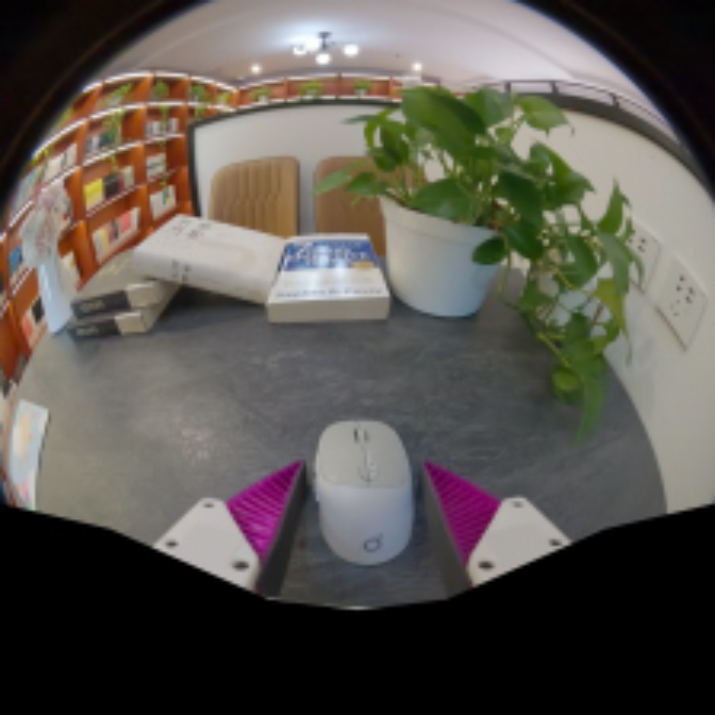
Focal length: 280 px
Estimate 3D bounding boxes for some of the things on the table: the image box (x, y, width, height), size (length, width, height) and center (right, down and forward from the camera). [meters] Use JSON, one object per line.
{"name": "white computer mouse", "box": [316, 421, 99, 144], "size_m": [0.099, 0.059, 0.040], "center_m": [0.004, 0.086, 0.167]}

